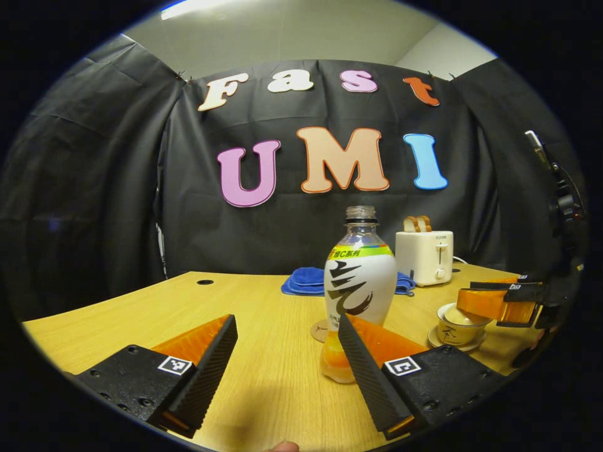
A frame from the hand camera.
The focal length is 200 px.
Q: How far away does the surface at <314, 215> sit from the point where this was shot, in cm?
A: About 74.8 cm.
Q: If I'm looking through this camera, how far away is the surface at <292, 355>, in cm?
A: About 21.8 cm.
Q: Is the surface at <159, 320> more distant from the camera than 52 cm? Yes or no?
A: No.
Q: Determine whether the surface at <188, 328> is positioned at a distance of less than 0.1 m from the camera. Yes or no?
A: No.
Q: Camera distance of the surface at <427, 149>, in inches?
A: About 29.1 in.
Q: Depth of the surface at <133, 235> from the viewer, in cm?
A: About 67.5 cm.
